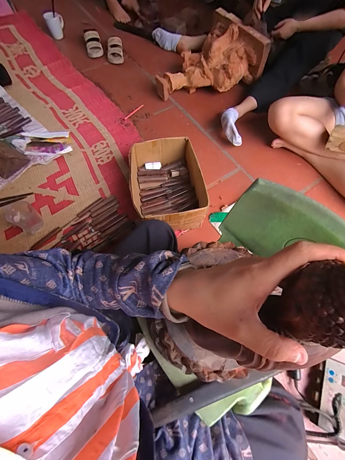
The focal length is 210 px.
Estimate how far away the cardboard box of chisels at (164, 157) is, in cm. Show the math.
Opposite edges: (174, 137), (174, 230)
Actual size ≈ 34.9 cm
Apparent size = 230 − 137 = 93 px
Distance from the camera = focal length × actual size / apparent size = 210 × 34.9 / 93 = 78.8 cm
